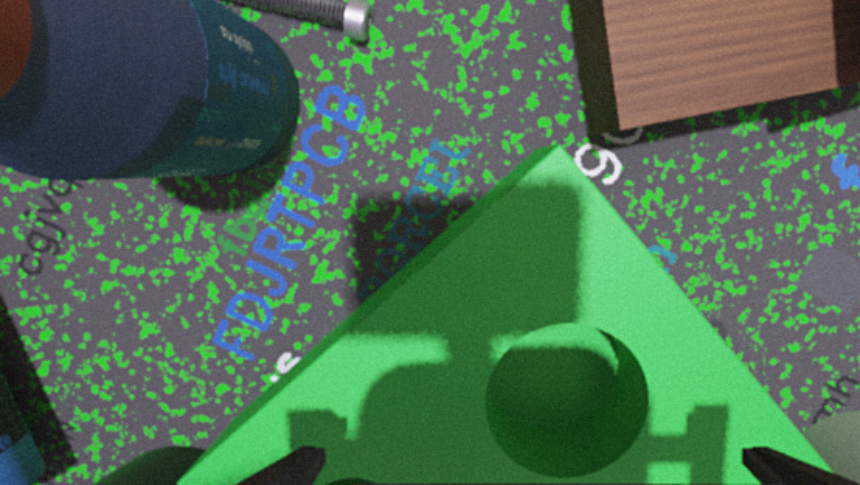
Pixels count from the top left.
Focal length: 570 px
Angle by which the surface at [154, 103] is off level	62 degrees
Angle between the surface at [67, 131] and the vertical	28 degrees
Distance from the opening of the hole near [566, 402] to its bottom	3 centimetres
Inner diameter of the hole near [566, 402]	5 centimetres
